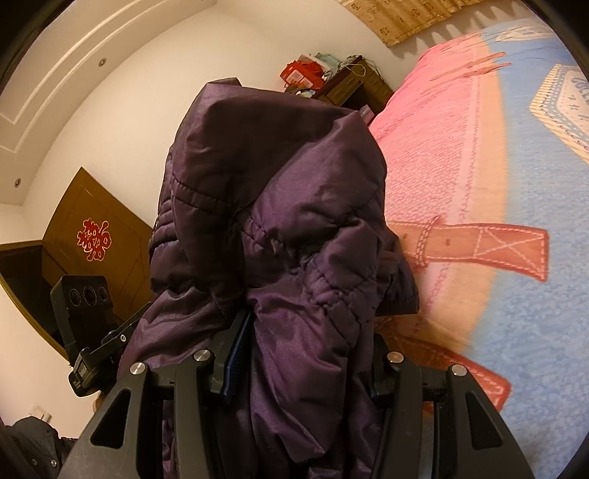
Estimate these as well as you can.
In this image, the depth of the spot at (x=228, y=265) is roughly 4.1 in.
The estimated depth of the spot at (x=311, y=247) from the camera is 3.5 in.
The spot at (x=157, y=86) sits 49.4 in from the camera.
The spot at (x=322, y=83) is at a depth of 61.3 in.
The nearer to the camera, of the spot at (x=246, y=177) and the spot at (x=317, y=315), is the spot at (x=317, y=315).
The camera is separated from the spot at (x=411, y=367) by 2.8 in.
